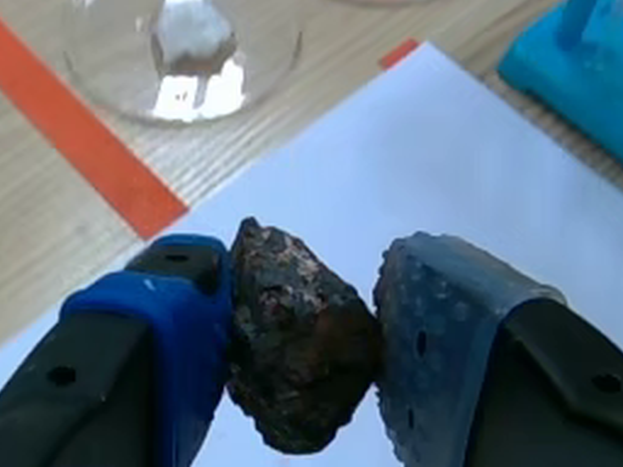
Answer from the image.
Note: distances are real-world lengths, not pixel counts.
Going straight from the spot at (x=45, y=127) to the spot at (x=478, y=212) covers 6.2 in.
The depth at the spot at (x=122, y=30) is 14.7 in.
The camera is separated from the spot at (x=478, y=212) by 13.2 in.
